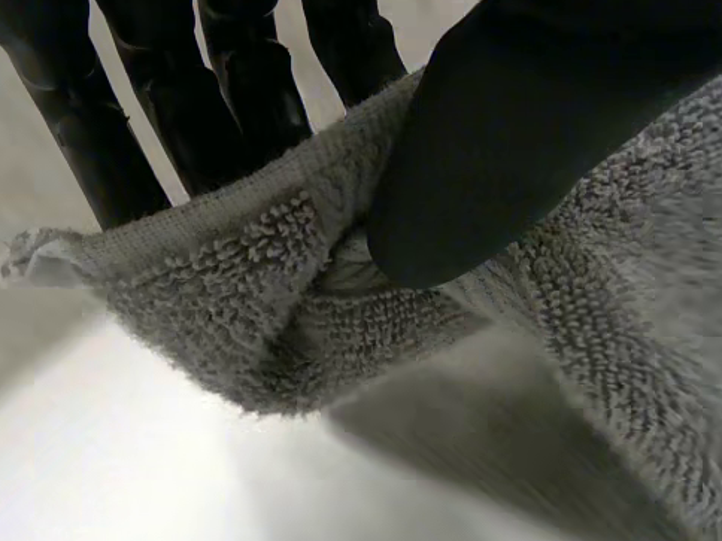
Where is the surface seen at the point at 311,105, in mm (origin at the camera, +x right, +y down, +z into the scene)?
(-60, -195, 687)

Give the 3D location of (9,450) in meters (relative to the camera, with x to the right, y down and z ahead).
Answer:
(-0.297, 0.153, 0.473)

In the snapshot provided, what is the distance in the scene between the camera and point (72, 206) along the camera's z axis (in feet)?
1.947

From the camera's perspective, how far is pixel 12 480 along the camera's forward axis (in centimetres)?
43.4

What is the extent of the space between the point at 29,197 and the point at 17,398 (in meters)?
0.201

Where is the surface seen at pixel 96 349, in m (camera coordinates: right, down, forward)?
(-0.252, 0.075, 0.541)

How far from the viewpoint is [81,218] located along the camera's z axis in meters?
0.601

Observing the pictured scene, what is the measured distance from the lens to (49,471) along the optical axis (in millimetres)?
418

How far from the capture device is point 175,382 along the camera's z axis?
42.8 centimetres

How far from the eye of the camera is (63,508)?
37.5 centimetres

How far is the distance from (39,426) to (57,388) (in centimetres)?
4.9

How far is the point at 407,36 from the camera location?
71.9 centimetres

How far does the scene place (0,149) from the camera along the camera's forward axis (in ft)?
1.797

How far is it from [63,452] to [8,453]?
83 millimetres

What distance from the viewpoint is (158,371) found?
1.479 ft
